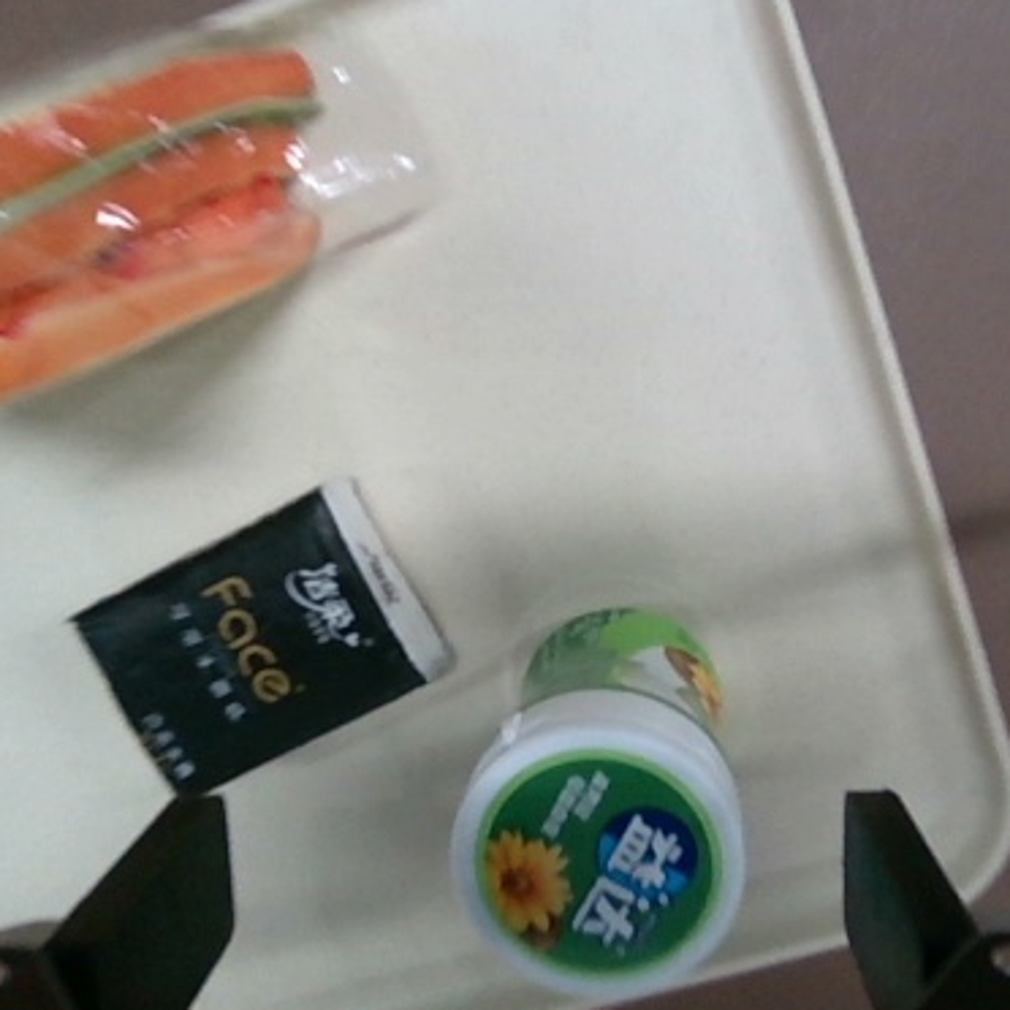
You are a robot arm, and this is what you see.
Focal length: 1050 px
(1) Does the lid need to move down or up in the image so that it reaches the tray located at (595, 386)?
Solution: up
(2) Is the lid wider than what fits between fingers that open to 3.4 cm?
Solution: yes
